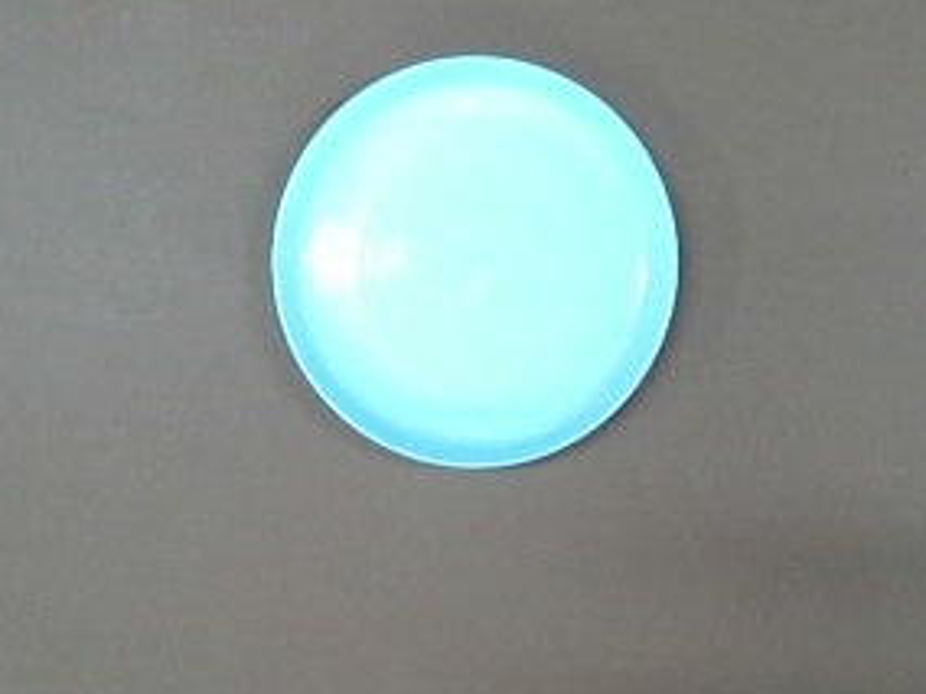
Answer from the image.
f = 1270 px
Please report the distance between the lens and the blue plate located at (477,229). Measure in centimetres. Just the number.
58.6
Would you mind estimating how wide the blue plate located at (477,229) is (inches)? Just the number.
7.3
